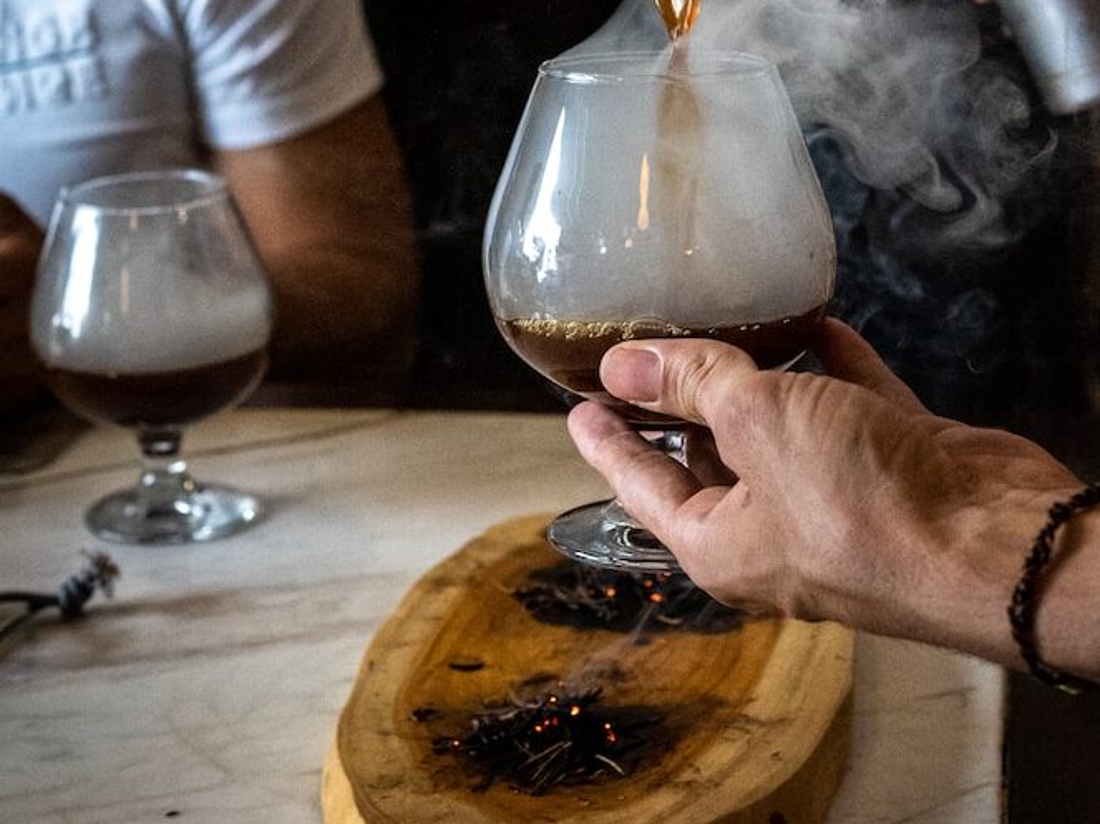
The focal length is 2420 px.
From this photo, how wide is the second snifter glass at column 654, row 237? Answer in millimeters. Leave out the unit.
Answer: 93
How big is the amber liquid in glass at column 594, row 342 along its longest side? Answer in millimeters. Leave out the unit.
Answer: 81
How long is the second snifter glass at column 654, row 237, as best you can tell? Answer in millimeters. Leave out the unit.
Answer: 139
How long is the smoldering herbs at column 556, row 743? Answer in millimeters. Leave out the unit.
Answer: 63
